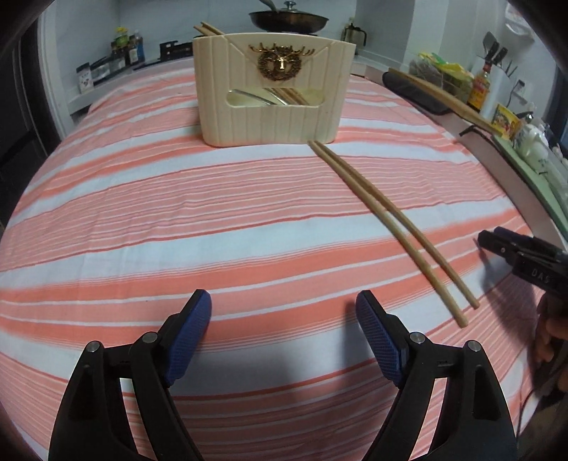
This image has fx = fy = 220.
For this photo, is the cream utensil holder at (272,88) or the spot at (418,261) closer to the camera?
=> the spot at (418,261)
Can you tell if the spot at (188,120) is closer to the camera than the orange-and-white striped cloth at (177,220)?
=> no
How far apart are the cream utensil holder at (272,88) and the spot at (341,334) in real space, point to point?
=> about 209 millimeters
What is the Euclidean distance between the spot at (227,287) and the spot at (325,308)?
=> about 60 millimeters
